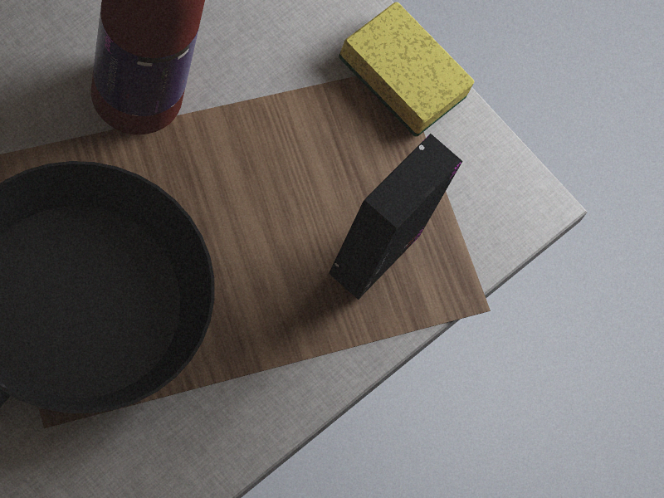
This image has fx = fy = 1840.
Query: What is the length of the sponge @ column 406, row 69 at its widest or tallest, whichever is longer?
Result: around 0.12 m
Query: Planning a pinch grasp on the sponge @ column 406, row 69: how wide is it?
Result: around 0.08 m
